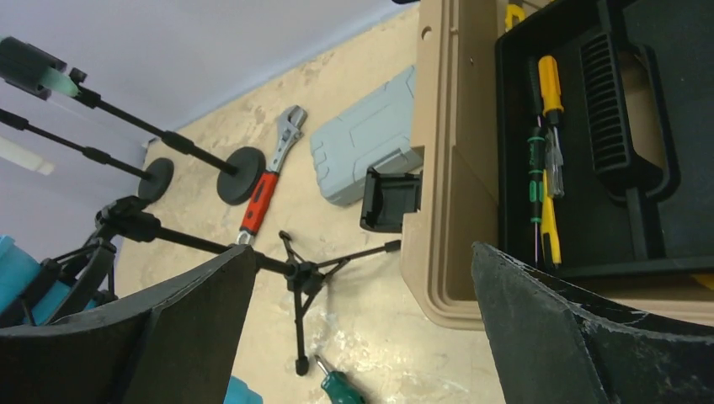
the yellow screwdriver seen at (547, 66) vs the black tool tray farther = yellow screwdriver
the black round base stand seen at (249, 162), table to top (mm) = 18
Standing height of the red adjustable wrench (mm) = 16
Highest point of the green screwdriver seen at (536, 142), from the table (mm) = 31
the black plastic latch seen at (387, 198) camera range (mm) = 296
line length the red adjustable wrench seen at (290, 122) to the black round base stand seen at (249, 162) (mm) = 99
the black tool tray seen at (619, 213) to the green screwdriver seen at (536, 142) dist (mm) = 100
